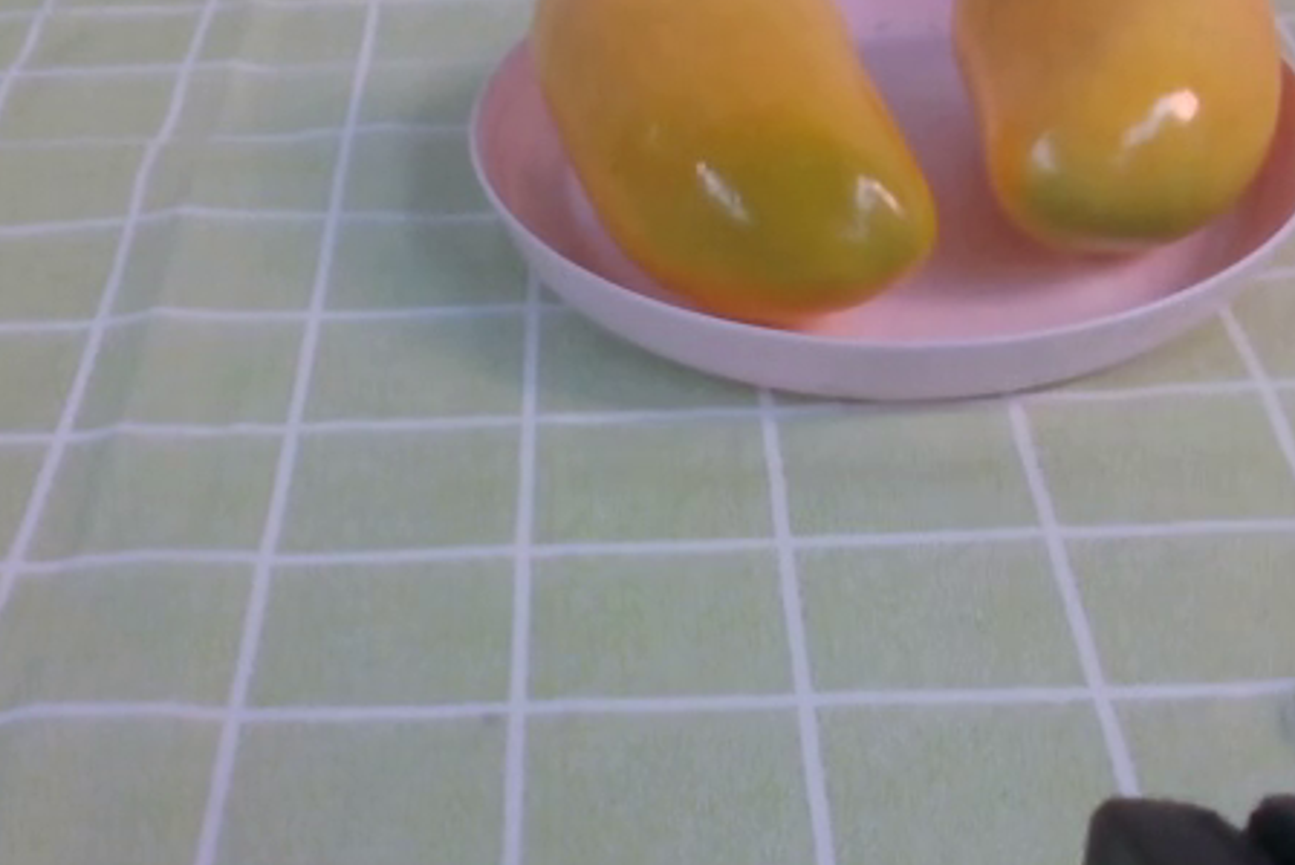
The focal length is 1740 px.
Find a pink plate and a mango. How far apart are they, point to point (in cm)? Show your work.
Pink plate: pixel (1004, 313), depth: about 36.8 cm
Mango: pixel (726, 131), depth: about 33.7 cm
Gap across the image: about 6.9 cm
Depth gap = 36.8 - 33.7 = 3.1 cm
Straight-line distance = sqrt(gap across the image^2 + depth gap^2) = sqrt(6.9^2 + 3.1^2) = 7.6 cm
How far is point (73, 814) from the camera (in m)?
0.28
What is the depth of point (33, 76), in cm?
48.8
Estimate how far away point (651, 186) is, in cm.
34.5
